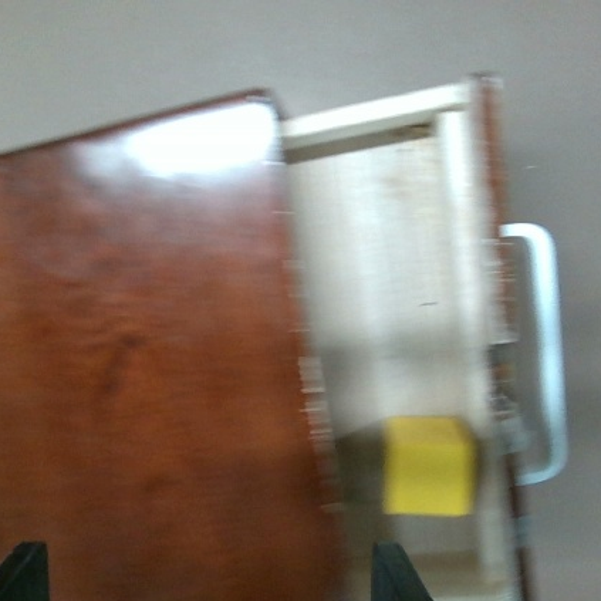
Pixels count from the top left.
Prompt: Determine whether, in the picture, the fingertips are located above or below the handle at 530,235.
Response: below

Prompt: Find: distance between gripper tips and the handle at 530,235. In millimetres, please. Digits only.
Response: 407

